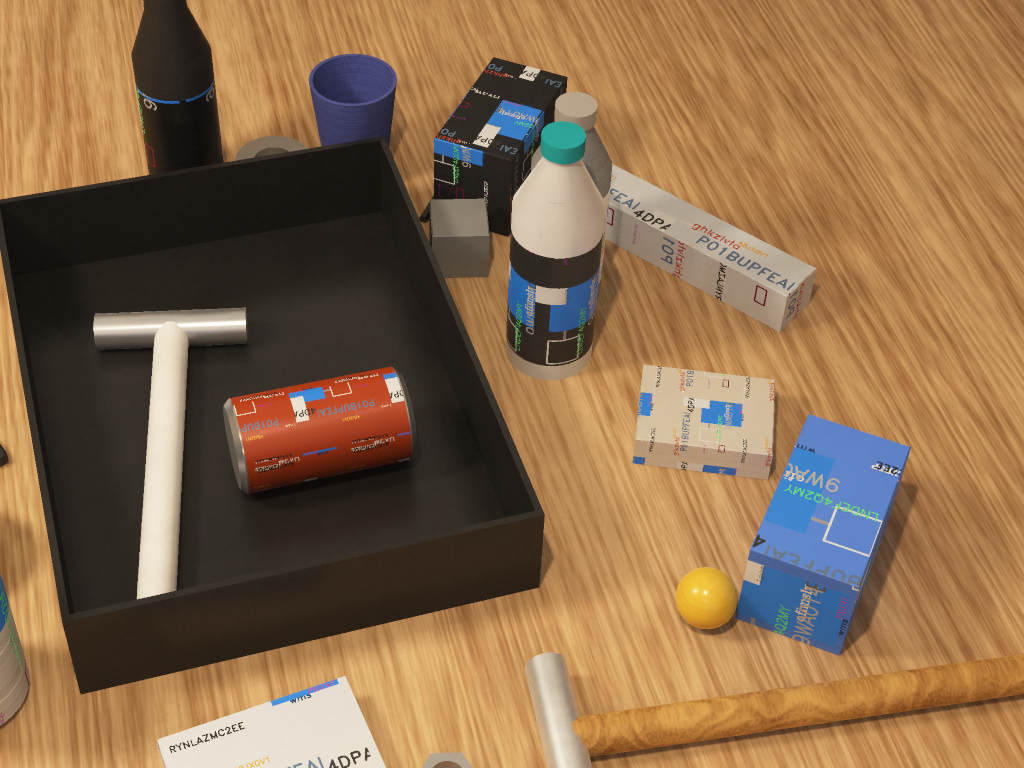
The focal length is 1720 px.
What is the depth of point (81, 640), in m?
1.03
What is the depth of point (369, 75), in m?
1.39
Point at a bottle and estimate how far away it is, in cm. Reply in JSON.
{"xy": [554, 260], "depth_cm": 118.5}
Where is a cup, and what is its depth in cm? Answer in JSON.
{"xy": [353, 88], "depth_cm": 140.2}
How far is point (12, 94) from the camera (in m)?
1.49
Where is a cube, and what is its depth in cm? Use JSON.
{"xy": [460, 237], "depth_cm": 131.4}
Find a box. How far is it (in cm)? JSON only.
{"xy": [495, 137], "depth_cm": 134.3}
